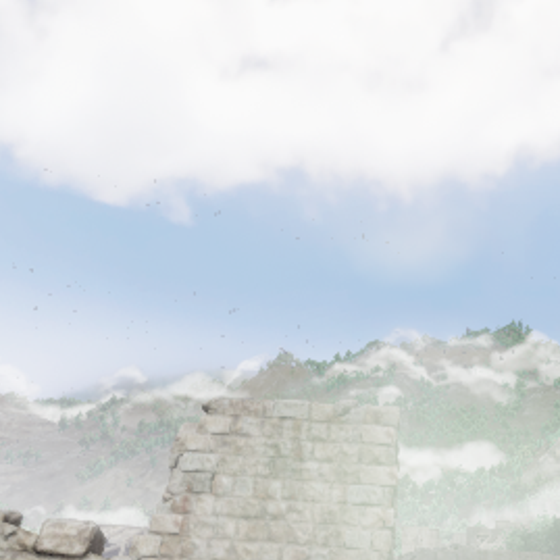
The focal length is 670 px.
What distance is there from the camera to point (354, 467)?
45.7ft

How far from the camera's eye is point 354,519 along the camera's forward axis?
532 inches

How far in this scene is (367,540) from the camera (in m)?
13.3

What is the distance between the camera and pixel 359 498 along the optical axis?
13591 millimetres

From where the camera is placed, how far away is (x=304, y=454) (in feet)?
46.7

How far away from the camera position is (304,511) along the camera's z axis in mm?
13772

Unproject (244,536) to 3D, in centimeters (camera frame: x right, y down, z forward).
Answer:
(-56, 529, 1381)

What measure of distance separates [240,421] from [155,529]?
2.66 m

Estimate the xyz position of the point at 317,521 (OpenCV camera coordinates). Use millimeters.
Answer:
(896, 5047, 13646)

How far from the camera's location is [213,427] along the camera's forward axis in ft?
48.4

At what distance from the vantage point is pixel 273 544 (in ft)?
44.7

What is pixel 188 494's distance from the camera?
1435cm

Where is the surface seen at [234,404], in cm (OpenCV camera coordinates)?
(-81, 282, 1493)
